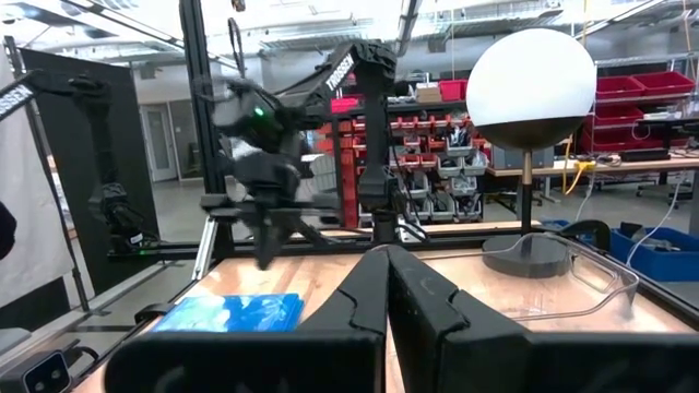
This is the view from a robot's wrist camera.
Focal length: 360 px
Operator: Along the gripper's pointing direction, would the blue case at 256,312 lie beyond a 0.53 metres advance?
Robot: No.
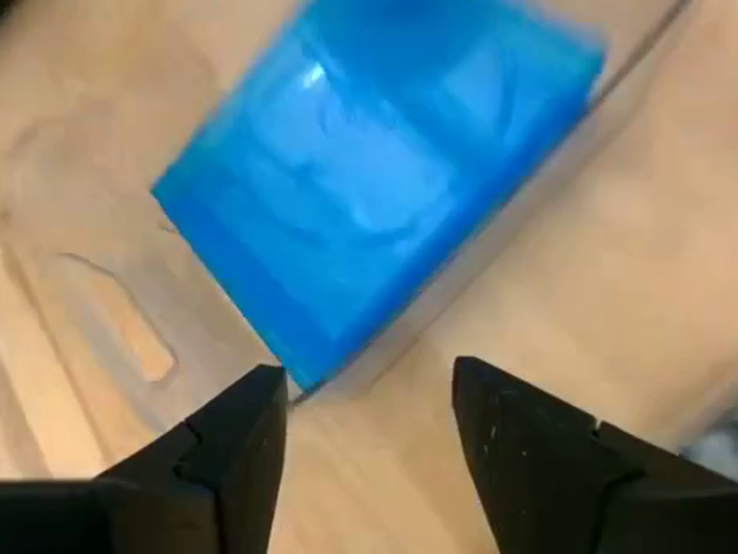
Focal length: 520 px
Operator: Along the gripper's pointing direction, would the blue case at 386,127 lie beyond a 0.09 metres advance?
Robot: Yes.
